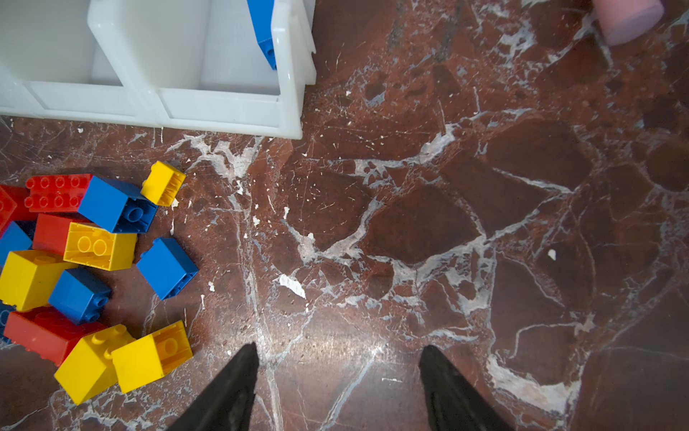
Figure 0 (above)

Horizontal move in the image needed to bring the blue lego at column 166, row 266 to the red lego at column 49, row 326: left.
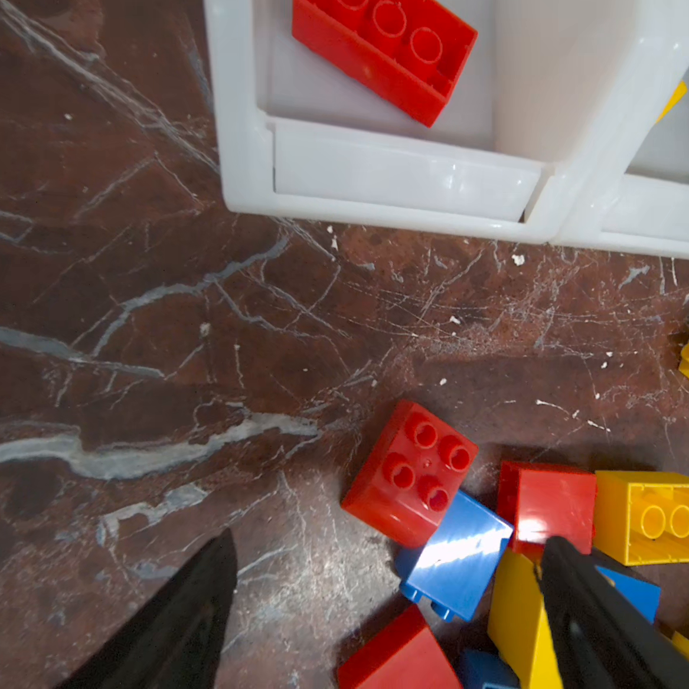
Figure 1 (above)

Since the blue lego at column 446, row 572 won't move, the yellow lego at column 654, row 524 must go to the left in the image to meet it.
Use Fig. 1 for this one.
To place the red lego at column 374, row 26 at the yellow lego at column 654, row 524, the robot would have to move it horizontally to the right in the image.
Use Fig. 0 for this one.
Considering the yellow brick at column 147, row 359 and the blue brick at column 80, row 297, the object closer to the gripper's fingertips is the yellow brick.
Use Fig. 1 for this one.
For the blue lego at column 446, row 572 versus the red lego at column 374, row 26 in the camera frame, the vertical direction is down.
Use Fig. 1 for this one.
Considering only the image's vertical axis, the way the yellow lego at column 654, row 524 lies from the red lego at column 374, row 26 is down.
